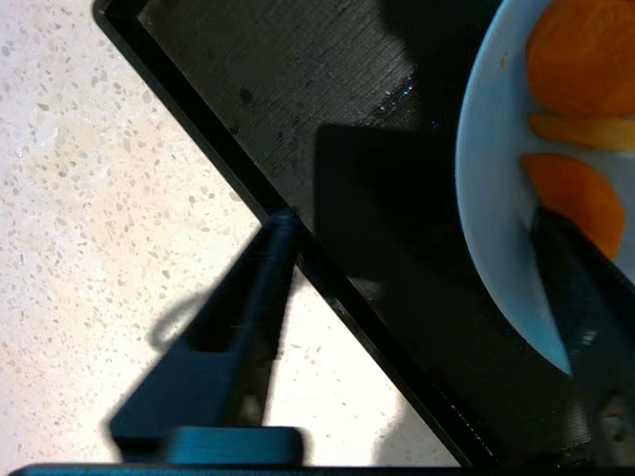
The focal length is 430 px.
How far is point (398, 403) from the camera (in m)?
0.193
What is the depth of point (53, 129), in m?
0.193
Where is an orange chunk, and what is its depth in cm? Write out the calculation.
Position in the image: (577, 196)
Opposite edges: (529, 154), (622, 230)
Apparent size = √((622 − 529)² + (230 − 154)²) = 120 px
Physical size ≈ 3.8 cm
Depth = focal length × physical size / apparent size = 430 × 3.8 / 120 = 13.6 cm
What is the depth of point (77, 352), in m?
0.247
